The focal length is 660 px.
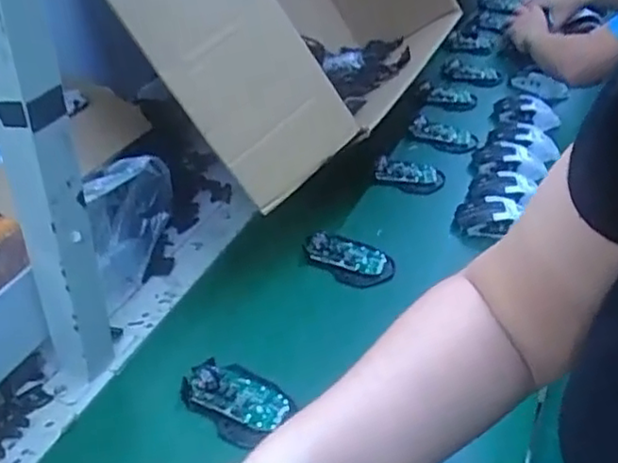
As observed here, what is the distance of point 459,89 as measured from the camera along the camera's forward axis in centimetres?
119.7

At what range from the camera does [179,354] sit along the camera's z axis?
2.332 ft

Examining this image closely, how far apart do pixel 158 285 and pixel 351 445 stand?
0.498 meters

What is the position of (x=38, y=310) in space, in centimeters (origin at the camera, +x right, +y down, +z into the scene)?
(-25.2, 7.4, 62.6)

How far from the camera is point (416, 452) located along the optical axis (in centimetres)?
34.3

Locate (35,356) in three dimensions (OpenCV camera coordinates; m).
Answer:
(-0.262, 0.121, 0.645)

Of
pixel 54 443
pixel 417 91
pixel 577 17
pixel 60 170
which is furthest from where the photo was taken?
pixel 577 17

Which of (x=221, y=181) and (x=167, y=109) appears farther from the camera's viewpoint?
(x=167, y=109)

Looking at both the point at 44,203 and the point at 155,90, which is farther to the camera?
the point at 155,90

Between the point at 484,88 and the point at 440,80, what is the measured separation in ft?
0.270

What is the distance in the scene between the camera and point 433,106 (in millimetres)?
1128

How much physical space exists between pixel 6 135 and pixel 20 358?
23.6 centimetres

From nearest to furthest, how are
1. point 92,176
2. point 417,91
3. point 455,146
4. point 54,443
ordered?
point 54,443 < point 92,176 < point 455,146 < point 417,91

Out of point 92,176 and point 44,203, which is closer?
point 44,203

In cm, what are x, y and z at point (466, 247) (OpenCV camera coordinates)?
(21.0, 2.1, 86.8)

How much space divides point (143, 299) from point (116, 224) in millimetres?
90

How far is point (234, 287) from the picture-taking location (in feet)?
2.586

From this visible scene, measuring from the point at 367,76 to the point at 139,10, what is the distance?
0.386m

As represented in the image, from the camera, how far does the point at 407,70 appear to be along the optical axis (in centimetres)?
98.2

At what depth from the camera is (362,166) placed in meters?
0.953

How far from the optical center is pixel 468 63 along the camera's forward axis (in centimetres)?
126.9

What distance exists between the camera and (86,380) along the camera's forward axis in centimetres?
65.8

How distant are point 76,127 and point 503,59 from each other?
883 millimetres
